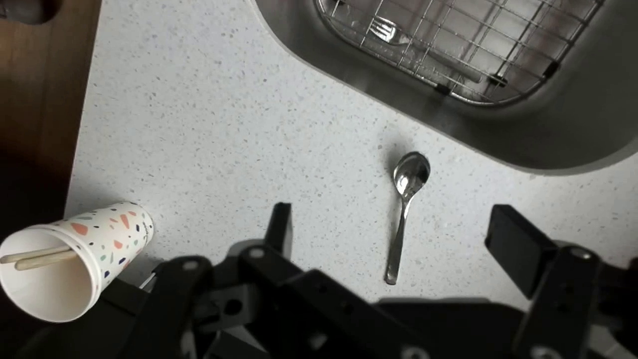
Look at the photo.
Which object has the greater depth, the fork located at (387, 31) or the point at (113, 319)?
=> That would be the fork located at (387, 31).
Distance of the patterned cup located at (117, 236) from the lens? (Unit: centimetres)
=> About 35.8 centimetres.
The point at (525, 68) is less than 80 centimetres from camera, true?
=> Yep.
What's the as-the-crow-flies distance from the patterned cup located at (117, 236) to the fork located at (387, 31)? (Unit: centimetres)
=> Roughly 42.9 centimetres in a straight line.
